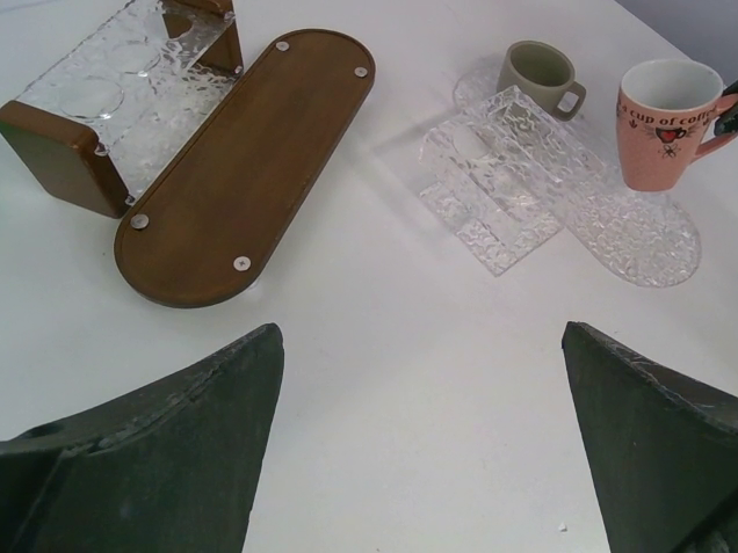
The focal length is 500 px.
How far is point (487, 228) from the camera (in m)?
0.422
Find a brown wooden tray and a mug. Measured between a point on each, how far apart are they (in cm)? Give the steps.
Brown wooden tray: at (203, 227), depth ≈ 35.0 cm
Mug: at (667, 117), depth ≈ 34.5 cm
Gap across the image ≈ 33.4 cm
Depth gap = 35.0 − 34.5 = 0.5 cm
Straight-line distance = √(gap across the image² + depth gap²) = √(33.4² + 0.5²) = 33.4 cm
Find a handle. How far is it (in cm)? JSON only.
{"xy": [729, 100], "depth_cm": 36.0}
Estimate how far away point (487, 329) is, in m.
0.376
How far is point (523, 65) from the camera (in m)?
0.480
